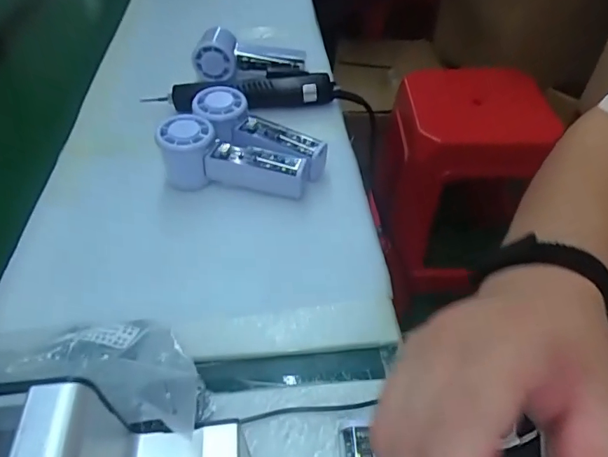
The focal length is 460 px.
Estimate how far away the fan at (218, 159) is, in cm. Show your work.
Edge pixels: (160, 150), (306, 161)
Real span across the line of sight ≈ 15.2 cm
Apparent span = √((306 - 160)² + (161 - 150)²) = 146 px
Distance from the camera = focal length · real span / apparent span = 460 · 15.2 / 146 = 47.9 cm
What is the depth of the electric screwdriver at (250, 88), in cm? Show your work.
Edge pixels: (141, 100), (333, 88)
Real span across the line of sight ≈ 24.3 cm
Apparent span = √((333 - 141)² + (100 - 88)²) = 192 px
Distance from the camera = focal length · real span / apparent span = 460 · 24.3 / 192 = 58.2 cm
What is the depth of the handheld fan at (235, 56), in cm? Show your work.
Edge pixels: (192, 53), (306, 54)
Real span across the line of sight ≈ 15.9 cm
Apparent span = √((306 - 192)² + (54 - 53)²) = 114 px
Distance from the camera = focal length · real span / apparent span = 460 · 15.9 / 114 = 64.2 cm
